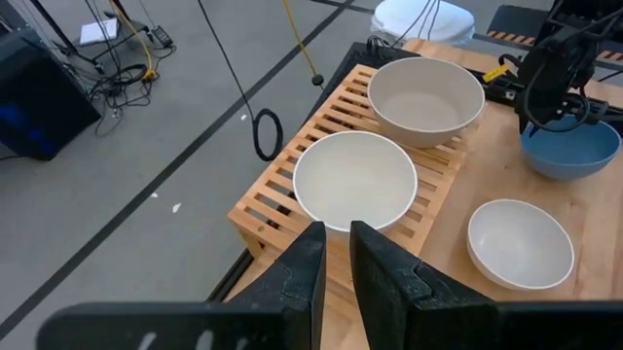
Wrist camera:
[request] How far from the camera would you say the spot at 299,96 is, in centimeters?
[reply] From the lens, the spot at 299,96 is about 209.9 cm away.
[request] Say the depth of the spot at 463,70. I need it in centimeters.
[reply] The camera sees the spot at 463,70 at a depth of 49.0 cm.
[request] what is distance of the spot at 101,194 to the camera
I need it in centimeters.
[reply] From the viewpoint of this photo, the spot at 101,194 is 179.2 cm away.
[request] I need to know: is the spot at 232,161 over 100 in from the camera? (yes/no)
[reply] No.
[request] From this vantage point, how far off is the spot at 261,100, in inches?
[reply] Measured from the camera, the spot at 261,100 is 83.5 in away.
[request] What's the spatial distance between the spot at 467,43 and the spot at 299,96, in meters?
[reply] Measured point to point, the spot at 467,43 and the spot at 299,96 are 1.090 m apart.
